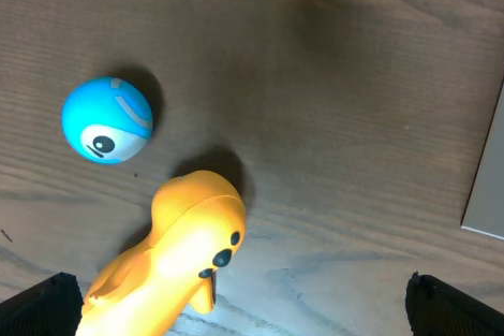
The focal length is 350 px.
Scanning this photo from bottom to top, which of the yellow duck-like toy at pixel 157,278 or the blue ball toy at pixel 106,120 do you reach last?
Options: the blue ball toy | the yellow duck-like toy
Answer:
the blue ball toy
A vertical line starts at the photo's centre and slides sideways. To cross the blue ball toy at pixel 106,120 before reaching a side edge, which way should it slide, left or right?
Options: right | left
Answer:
left
